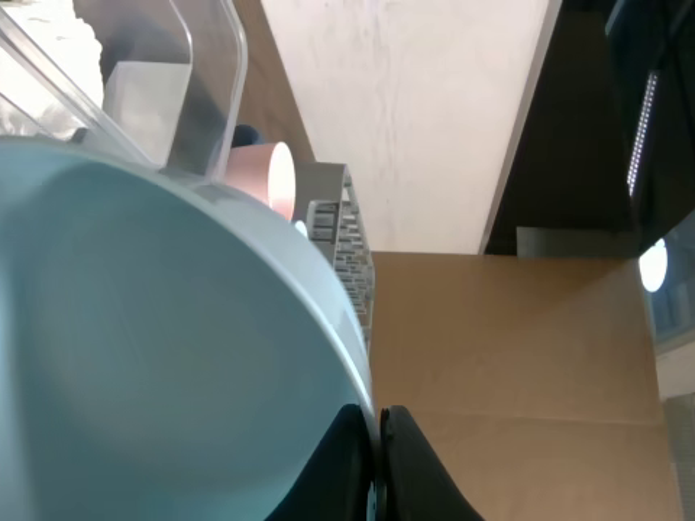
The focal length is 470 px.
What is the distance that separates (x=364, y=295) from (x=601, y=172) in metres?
0.72

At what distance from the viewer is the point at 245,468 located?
0.451 feet

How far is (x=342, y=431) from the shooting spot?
0.256 feet

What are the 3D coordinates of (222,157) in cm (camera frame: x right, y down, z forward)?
(-7.3, -6.1, 27.9)

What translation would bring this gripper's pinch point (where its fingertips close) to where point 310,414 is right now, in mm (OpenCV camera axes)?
(-14, 8, 33)

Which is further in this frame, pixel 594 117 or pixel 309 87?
pixel 594 117

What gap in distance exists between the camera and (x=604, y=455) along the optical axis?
1.08 metres

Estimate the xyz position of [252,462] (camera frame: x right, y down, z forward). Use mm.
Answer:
(-27, 58, 137)

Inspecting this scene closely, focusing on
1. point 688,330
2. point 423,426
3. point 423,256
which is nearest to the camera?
point 423,426

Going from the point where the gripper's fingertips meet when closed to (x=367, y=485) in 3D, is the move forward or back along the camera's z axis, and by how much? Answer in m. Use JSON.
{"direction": "back", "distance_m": 0.025}

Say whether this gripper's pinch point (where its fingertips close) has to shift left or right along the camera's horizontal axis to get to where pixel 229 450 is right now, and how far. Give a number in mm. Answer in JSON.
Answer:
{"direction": "left", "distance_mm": 38}

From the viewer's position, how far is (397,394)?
3.837 ft

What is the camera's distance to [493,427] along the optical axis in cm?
112.1

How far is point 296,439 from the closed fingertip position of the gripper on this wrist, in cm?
4.4

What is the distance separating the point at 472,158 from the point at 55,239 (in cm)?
81.3

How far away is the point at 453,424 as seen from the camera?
1133 millimetres

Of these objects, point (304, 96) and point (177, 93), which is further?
point (304, 96)

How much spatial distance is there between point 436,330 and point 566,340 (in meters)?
0.33

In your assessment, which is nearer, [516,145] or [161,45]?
[161,45]

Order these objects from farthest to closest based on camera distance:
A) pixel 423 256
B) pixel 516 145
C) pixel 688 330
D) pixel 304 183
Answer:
pixel 688 330 > pixel 423 256 > pixel 516 145 > pixel 304 183

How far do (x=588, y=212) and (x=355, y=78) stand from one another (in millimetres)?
824

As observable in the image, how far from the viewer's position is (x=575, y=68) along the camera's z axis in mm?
1121

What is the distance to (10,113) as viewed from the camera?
0.726ft

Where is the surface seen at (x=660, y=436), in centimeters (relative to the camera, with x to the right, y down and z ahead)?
(74.7, 42.0, 107.5)

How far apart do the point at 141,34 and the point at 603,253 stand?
49.86 inches

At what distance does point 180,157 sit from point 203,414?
0.18m

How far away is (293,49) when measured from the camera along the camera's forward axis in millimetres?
658
